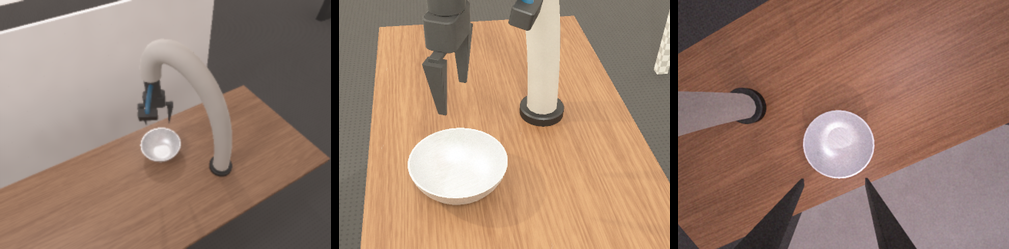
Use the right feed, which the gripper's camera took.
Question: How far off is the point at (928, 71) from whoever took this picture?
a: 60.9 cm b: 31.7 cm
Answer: b

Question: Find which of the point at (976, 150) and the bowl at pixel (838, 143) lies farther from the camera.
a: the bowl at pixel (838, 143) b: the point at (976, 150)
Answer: b

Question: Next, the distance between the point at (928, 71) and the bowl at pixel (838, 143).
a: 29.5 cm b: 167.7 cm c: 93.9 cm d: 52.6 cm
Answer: a

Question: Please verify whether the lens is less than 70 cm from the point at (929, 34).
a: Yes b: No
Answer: a

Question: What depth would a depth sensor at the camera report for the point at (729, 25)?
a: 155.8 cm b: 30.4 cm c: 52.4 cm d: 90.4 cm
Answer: b

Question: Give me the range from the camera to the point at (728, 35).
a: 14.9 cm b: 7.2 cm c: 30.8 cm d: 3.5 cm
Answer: c

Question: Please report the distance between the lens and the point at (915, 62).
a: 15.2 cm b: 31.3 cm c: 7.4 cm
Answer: b

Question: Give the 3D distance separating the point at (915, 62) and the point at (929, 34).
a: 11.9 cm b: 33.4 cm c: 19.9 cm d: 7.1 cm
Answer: d

